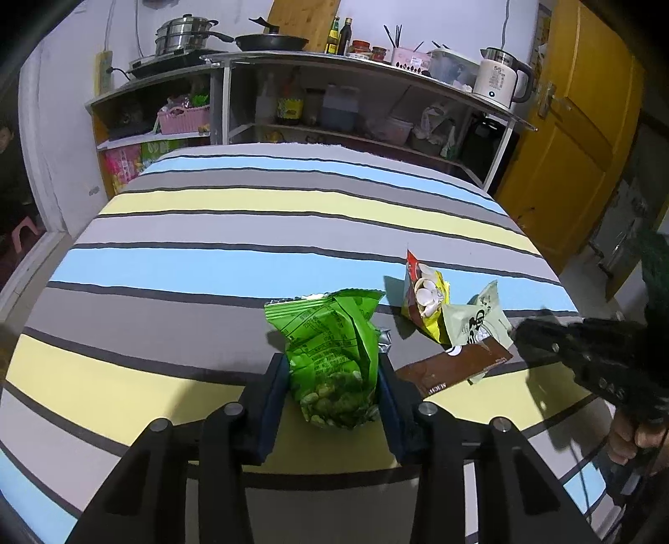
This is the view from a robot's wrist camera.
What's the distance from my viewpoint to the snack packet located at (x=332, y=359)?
about 0.110m
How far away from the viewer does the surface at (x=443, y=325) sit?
about 0.159m
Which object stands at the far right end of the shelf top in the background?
An electric kettle
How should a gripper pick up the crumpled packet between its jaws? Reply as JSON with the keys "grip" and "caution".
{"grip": "close the jaws gently on both sides of the packet", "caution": "avoid squeezing hard, as the thin packaging could tear or slip"}
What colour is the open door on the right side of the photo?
The door is a yellowish-orange colour.
